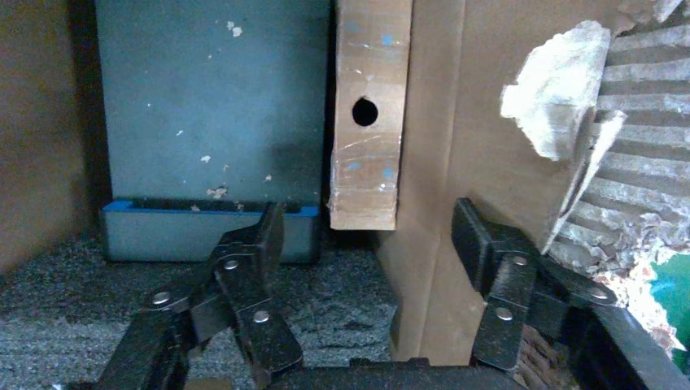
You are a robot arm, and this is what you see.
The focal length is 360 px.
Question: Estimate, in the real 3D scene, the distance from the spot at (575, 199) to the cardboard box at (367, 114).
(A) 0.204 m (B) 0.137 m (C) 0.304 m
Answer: (B)

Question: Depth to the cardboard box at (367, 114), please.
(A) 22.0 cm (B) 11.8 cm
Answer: (A)

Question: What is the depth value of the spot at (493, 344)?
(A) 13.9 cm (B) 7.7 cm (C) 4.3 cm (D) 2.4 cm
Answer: (B)

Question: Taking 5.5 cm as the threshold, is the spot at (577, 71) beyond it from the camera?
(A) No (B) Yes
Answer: (B)

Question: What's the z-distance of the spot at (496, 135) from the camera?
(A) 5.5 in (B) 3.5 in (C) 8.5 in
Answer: (A)

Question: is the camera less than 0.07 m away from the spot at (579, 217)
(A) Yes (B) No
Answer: (B)

